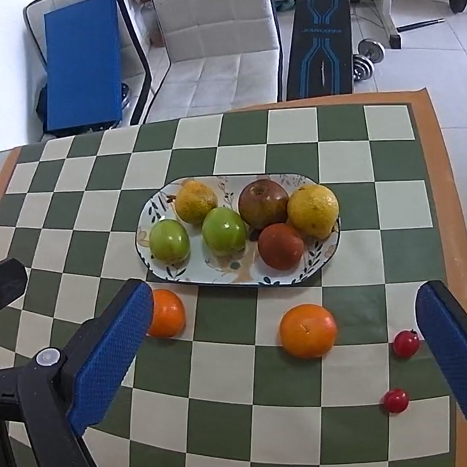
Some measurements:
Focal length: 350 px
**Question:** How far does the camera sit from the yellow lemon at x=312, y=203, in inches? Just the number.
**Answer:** 15.7

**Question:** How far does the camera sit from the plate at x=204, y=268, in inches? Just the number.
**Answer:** 17.3

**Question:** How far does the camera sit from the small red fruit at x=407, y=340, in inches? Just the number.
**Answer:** 13.9

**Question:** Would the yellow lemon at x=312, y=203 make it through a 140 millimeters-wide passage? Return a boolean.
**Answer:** True

